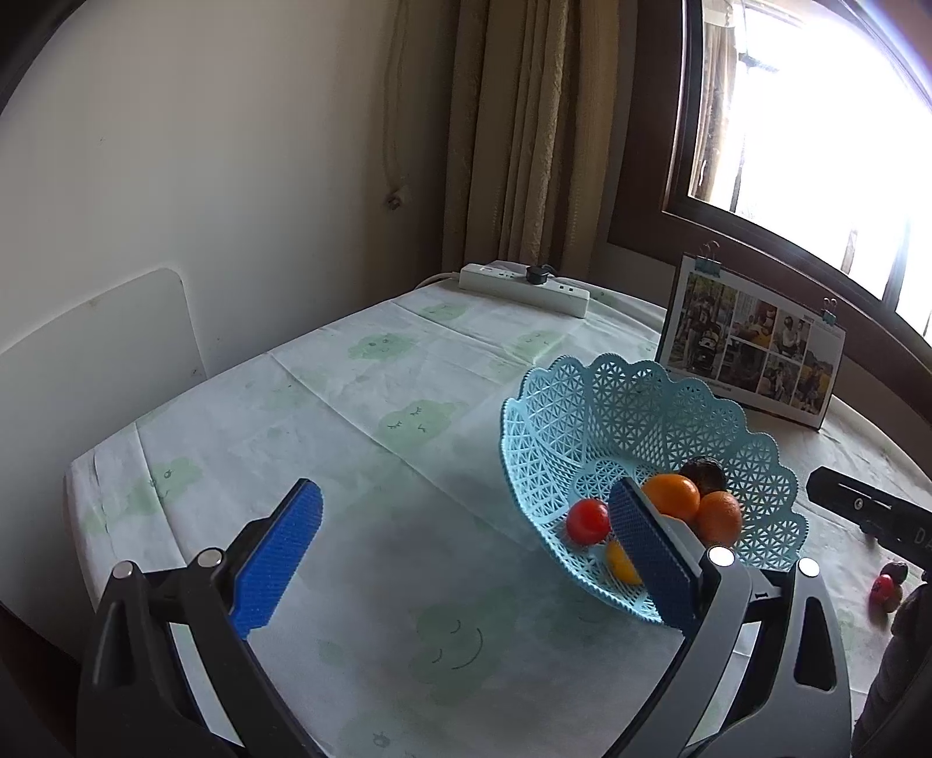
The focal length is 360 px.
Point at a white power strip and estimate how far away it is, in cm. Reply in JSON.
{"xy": [551, 295], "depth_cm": 46.7}
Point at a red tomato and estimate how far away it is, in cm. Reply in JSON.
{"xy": [587, 519], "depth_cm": 17.6}
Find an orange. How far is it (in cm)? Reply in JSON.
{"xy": [674, 495], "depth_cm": 17.2}
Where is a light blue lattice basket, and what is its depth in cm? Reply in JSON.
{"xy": [577, 427], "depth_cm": 25.2}
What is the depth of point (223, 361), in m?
0.545
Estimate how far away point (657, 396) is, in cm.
26.1
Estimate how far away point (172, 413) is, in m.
0.231
